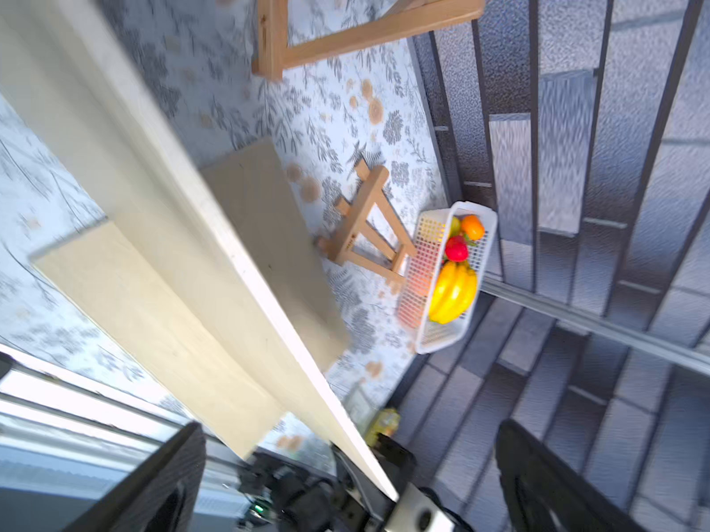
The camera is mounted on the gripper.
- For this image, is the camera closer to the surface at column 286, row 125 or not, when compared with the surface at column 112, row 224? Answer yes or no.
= no
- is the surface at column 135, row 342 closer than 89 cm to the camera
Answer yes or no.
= yes
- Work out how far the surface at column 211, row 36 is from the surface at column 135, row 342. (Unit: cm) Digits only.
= 36.7
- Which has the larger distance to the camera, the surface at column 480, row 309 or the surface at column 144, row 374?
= surface at column 480, row 309
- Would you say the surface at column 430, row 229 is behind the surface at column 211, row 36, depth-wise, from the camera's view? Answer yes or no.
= yes
